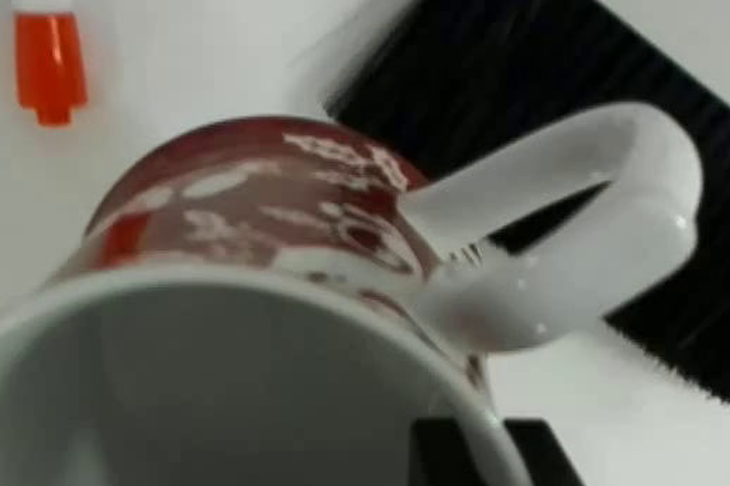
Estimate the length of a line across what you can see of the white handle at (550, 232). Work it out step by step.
Real span ≈ 4.1 cm
Endpoints: (414, 299), (698, 160)
Span in the image = sqrt((698 - 414)^2 + (299 - 160)^2) = 316 px
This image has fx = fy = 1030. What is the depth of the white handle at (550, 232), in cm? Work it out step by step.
Distance from the camera = focal length * real span / span in the image = 1030 * 4.1 / 316 = 13.4 cm
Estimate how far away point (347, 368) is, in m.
0.213
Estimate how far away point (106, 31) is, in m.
0.276
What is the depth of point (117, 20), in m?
0.275
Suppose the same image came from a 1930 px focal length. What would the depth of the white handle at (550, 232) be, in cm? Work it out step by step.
Distance from the camera = focal length * real span / span in the image = 1930 * 4.1 / 316 = 25.0 cm
